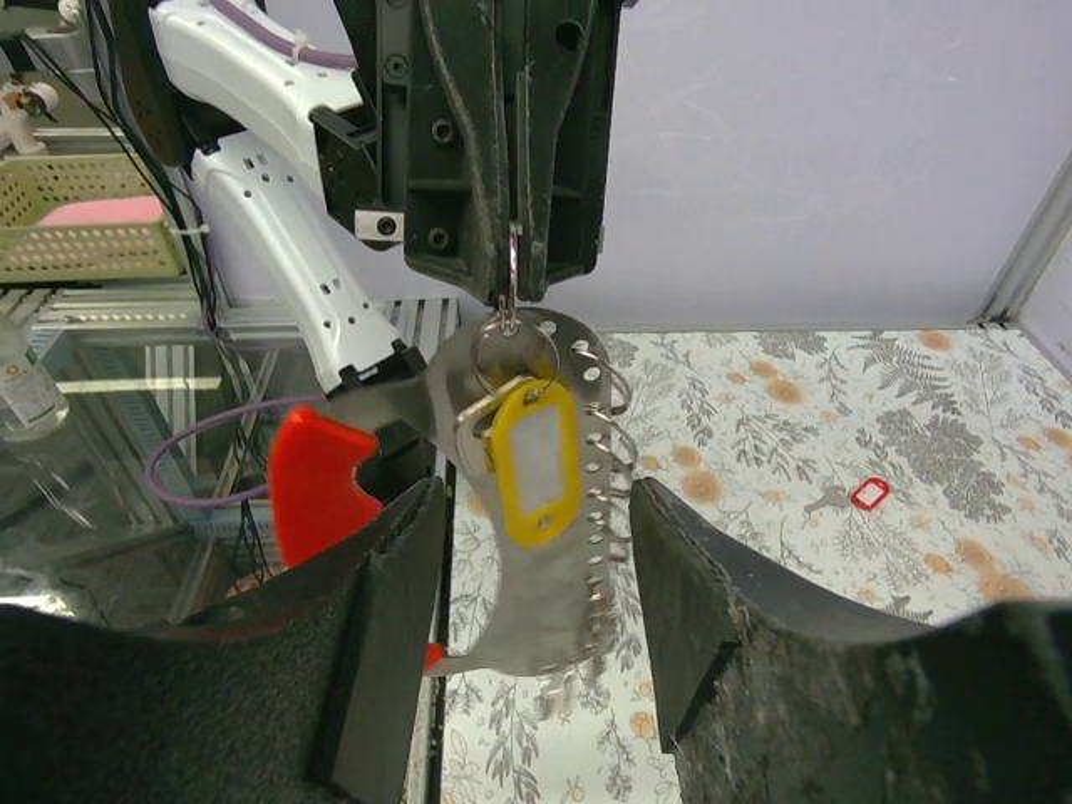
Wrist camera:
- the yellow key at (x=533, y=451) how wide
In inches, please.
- 0.8 inches
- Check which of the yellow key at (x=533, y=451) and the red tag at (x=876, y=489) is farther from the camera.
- the red tag
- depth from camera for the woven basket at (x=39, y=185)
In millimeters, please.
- 976 millimeters
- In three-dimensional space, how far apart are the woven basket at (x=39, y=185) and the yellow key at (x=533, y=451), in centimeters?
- 117.9 centimeters
